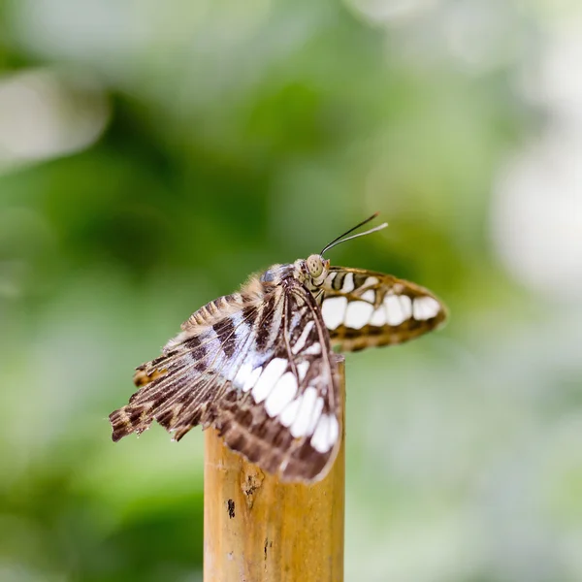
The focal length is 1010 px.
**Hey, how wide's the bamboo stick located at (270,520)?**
About 0.9 inches

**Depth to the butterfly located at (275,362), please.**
About 7.5 inches

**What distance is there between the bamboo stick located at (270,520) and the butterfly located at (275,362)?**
About 1.3 inches

